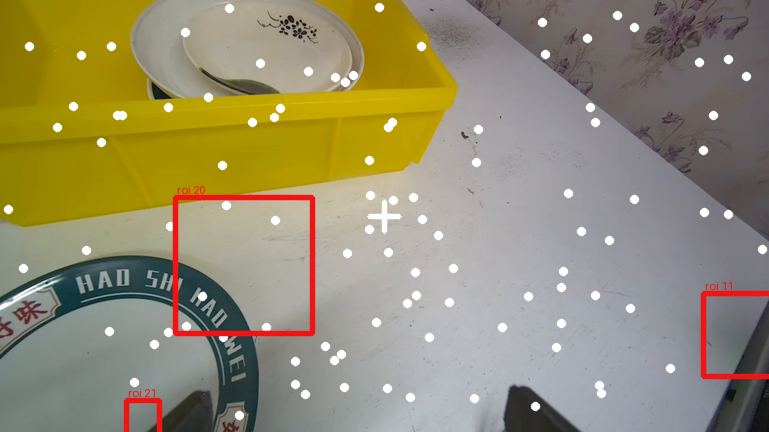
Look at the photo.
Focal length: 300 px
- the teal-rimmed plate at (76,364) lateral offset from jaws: left by 17.7 cm
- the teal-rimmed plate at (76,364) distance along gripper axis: 7.5 cm
